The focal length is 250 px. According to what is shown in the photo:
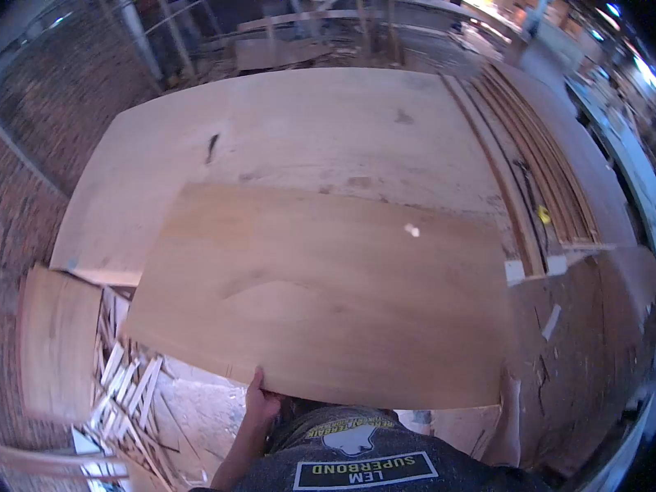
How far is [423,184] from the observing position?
2.770 ft

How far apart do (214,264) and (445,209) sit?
765 millimetres

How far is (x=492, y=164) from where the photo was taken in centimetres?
89.3

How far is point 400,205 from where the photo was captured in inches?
31.50

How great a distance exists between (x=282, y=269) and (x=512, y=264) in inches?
30.01

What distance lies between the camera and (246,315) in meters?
0.624

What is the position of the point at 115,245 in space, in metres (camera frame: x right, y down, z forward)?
(-0.863, -0.003, 0.757)

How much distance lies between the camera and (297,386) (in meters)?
0.540

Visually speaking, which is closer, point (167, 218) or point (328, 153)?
point (167, 218)

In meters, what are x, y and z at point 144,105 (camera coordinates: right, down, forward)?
(-0.967, -0.765, 0.928)

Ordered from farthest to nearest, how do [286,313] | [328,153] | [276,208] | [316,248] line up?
1. [328,153]
2. [276,208]
3. [316,248]
4. [286,313]

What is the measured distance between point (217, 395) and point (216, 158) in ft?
4.284

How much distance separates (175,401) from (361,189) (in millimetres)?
1600

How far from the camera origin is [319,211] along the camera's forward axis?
2.598 ft

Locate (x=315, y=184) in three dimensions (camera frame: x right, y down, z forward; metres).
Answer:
(-0.042, -0.212, 0.855)

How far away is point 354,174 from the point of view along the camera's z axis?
2.828ft

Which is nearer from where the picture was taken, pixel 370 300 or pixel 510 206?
pixel 370 300

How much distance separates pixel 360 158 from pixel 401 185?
0.601ft

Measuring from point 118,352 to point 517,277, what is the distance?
218.0cm

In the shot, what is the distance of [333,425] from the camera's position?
0.314 metres

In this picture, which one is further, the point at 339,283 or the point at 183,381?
the point at 183,381

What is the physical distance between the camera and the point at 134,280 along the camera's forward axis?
2.209 feet

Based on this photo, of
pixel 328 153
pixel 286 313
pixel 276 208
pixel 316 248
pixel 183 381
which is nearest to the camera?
pixel 286 313
